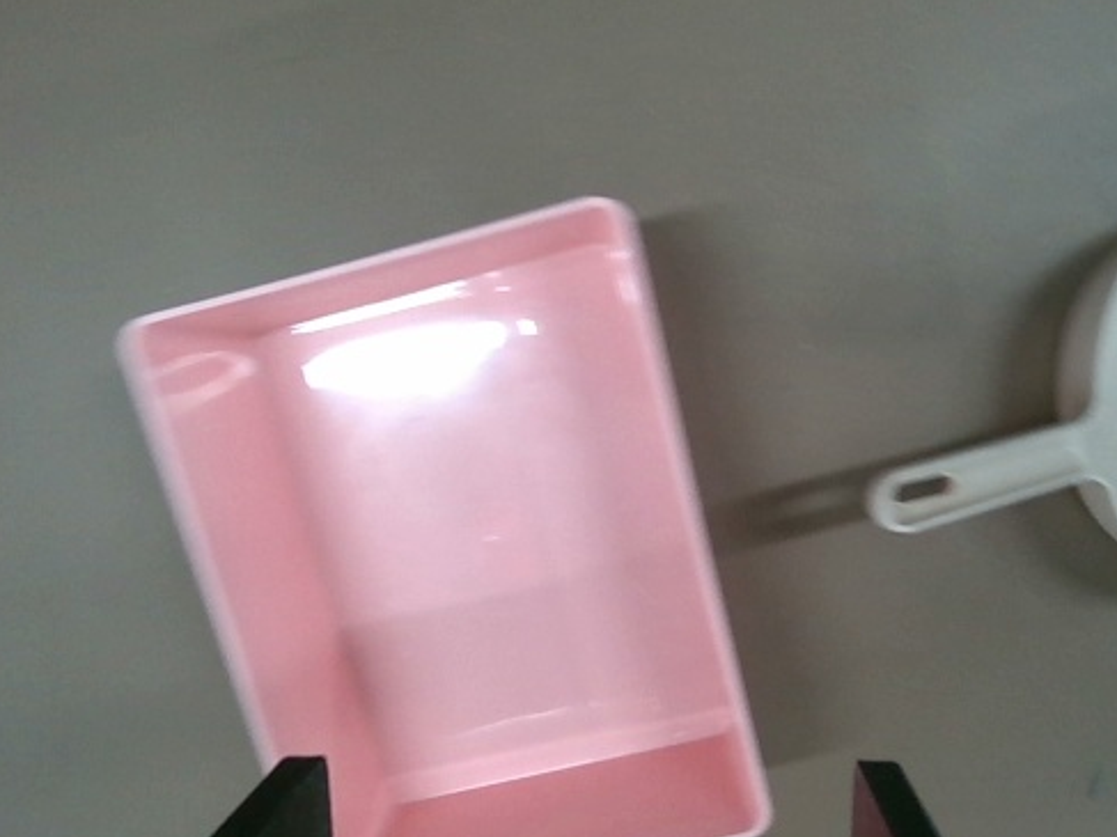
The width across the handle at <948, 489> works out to 3.2 cm.
